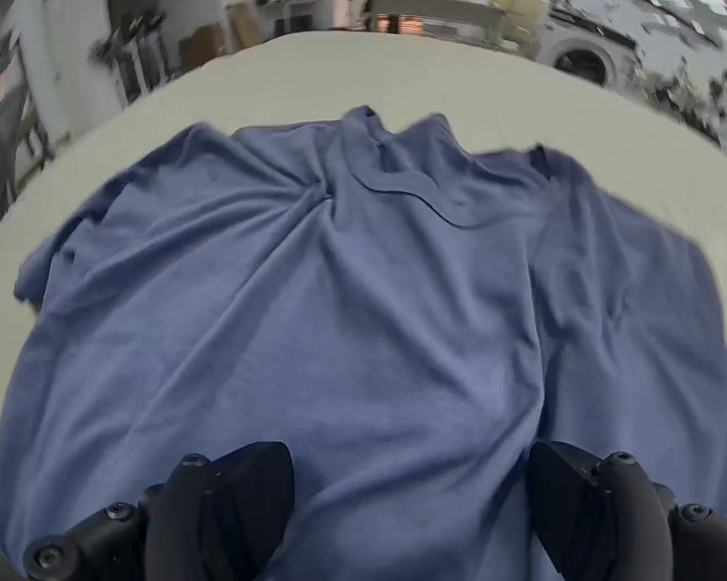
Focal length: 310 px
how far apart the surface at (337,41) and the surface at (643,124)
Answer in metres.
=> 0.727 m
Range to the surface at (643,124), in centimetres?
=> 41.7 cm
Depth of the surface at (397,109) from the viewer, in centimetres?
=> 29.4 cm
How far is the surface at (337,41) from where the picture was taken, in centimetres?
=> 59.4 cm
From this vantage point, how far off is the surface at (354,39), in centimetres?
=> 62.4 cm
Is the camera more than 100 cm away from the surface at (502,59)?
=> nope
